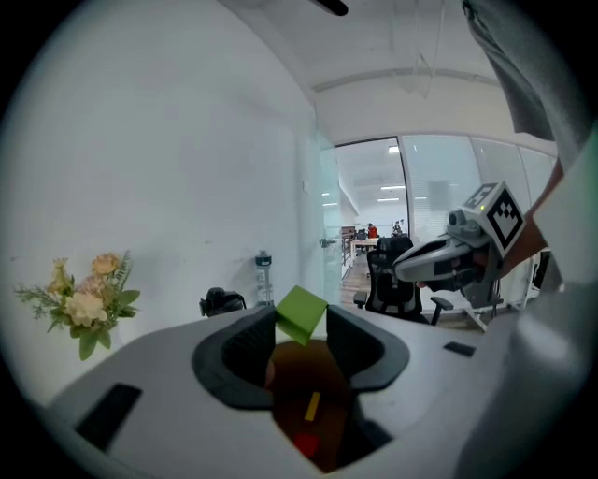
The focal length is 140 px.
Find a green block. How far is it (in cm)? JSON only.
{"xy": [302, 314], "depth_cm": 9.6}
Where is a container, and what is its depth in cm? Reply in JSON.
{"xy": [291, 364], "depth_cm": 17.7}
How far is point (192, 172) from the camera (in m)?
0.351
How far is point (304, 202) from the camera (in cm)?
101.8
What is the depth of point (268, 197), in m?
0.674
